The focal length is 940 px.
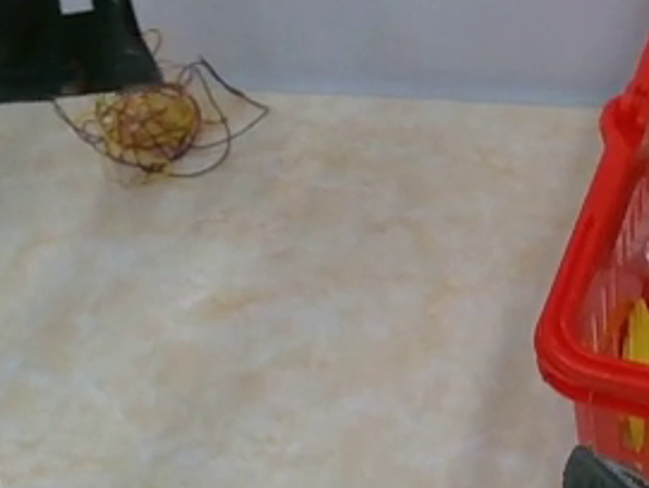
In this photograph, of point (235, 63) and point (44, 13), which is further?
point (235, 63)

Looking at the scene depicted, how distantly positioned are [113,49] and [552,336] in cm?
35.2

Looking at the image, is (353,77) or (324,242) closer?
(324,242)

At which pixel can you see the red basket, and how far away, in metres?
(619, 398), 0.339 metres

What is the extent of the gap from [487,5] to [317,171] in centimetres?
18.9

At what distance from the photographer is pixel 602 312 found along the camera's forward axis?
39.8cm

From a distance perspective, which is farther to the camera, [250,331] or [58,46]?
[250,331]

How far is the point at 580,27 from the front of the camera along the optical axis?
766mm

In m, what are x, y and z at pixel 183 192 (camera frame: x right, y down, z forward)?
(-0.121, -0.043, 0.809)

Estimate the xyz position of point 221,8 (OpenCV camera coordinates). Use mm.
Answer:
(-92, -207, 853)

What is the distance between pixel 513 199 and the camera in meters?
0.740

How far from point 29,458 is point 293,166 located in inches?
12.81

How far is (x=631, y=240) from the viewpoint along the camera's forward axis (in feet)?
1.429

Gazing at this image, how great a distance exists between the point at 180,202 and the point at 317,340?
0.201m

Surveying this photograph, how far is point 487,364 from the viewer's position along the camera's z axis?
637 millimetres

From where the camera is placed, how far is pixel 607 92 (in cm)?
79.8

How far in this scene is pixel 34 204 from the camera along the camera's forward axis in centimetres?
83.1

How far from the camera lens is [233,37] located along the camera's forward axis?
34.43 inches
